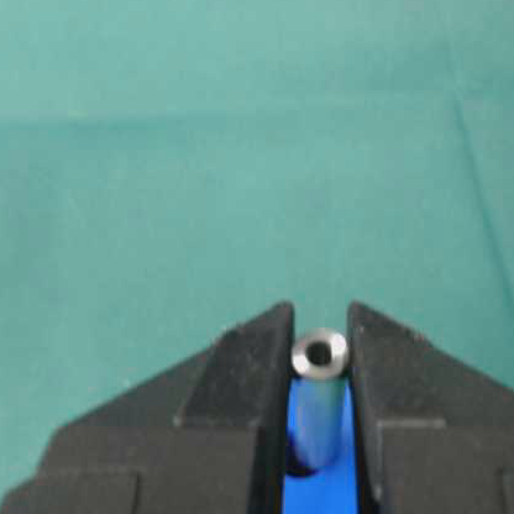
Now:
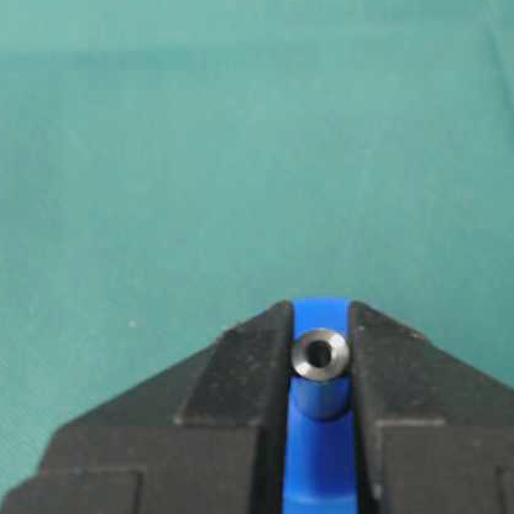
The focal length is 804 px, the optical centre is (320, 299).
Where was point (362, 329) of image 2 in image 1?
on the gripper
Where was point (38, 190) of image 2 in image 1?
[38, 253]
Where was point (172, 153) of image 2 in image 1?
[161, 217]
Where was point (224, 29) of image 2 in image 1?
[210, 99]
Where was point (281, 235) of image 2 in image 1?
[261, 294]
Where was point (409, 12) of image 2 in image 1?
[382, 83]
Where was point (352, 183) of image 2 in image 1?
[328, 245]
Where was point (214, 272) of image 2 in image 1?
[200, 329]
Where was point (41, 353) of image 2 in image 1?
[40, 406]
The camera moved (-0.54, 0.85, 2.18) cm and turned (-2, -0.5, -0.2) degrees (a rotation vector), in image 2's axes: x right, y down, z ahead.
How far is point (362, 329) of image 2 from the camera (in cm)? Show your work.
In image 1: it moves with the camera, so can't triangulate
Depth by eye: about 13.3 cm
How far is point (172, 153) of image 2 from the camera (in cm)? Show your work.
In image 1: (161, 217)
Lens distortion: small
With the camera's turn undone = (161, 217) rotated by (2, 0.5, 0.2) degrees = (168, 188)
Disparity in y = 188 - 153 = 35 px
Pixels from centre = 188 - 299 = -111 px
Depth = (focal length * move down - pixels from centre * move ahead) / disparity = (804 * 0.85 - (-111) * 2.18) / 35 = (683.4 - (-241.98)) / 35 = 925.38 / 35 = 26.4 cm
